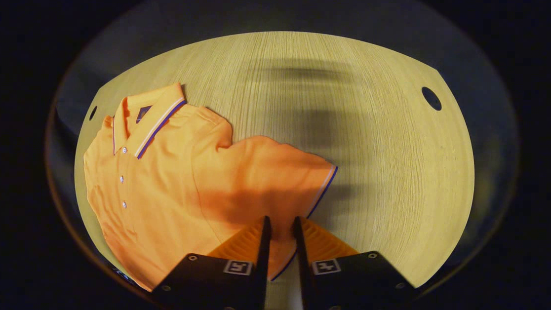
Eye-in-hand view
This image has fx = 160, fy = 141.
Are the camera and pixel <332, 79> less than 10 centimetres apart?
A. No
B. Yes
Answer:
A
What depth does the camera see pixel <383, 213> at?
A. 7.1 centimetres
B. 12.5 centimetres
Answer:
B
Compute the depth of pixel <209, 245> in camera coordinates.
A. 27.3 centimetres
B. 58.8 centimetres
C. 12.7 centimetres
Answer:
C
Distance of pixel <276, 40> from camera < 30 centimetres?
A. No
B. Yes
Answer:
B
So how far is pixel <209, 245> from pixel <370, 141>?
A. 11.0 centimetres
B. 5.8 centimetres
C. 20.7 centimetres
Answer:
C
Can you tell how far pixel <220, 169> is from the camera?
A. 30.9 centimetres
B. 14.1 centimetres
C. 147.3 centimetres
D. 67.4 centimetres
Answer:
B
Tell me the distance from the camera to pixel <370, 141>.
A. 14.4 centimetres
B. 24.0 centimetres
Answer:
A
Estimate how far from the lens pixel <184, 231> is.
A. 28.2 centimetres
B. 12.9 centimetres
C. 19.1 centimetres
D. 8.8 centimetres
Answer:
B
